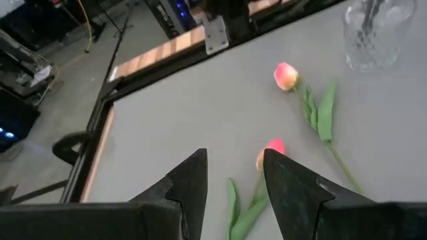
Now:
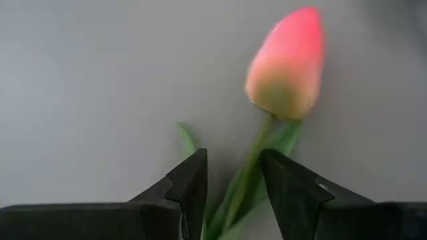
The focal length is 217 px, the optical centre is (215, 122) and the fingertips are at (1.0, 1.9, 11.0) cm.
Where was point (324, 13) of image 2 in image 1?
[284, 139]
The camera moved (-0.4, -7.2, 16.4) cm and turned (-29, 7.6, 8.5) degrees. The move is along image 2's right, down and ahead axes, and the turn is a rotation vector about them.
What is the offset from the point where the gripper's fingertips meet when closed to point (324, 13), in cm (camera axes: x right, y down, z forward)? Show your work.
Match in image 1: (284, 139)
Lens distortion: small
Without the rotation = (284, 139) rotated by (29, -7.6, -8.5) degrees = (252, 15)
Parallax in x = 252 - 324 = -72 px
Pixels from centre = 252 - 215 = 37 px
Depth = (focal length * move right - pixels from centre * move ahead) / parallax = (217 * (-0.4) - 37 * 16.4) / (-72) = (-86.8 - 606.8) / (-72) = -693.6 / (-72) = 9.6 cm
Right of the camera = (x - centre x) * depth / focal length = (324 - 215) * 9.6 / 217 = 4.8 cm
Down from the camera = (y - centre y) * depth / focal length = (13 - 122) * 9.6 / 217 = -4.8 cm
Offset = (right, down, depth) - fingertips = (4.8, -4.8, 9.6) - (1.0, 1.9, 11.0) = (3.8, -6.7, -1.4) cm
Between the fingers? no
